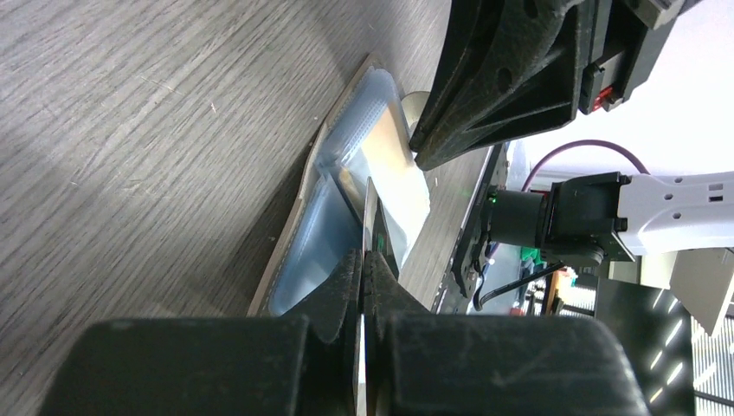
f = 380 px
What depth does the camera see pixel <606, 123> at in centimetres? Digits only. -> 63.5
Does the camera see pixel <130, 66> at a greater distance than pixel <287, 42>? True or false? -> False
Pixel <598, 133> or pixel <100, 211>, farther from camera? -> pixel <598, 133>
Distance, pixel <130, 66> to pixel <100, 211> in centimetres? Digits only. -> 3.9
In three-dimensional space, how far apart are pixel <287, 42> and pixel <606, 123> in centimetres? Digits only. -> 66.4
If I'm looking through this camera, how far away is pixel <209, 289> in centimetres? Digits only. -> 12.9
